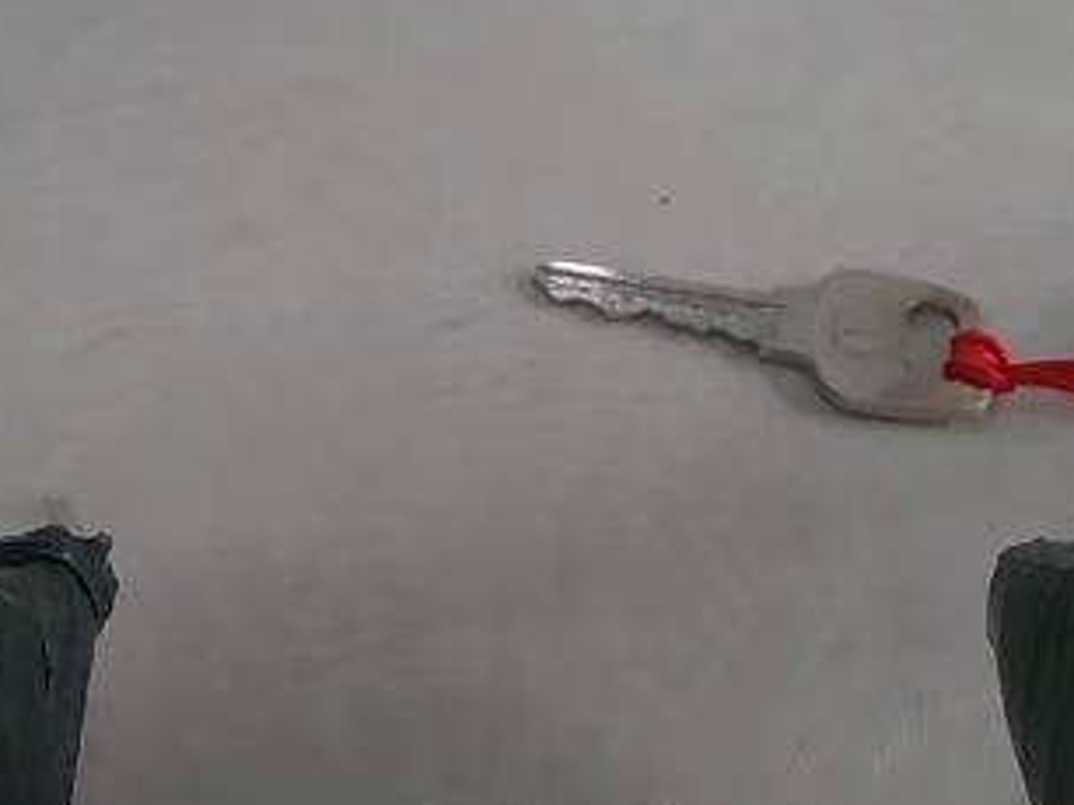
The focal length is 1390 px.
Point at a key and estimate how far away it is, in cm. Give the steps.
Pixel: (792, 320)
Opposite edges: (537, 293), (948, 356)
Span in pixels = sqrt((948 - 537)**2 + (356 - 293)**2) = 416 px
Actual span ~ 4.8 cm
Distance = focal length * actual span / span in pixels = 1390 * 4.8 / 416 = 16.0 cm
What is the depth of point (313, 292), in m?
0.166
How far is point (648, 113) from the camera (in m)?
0.197
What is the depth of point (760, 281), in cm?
17.1
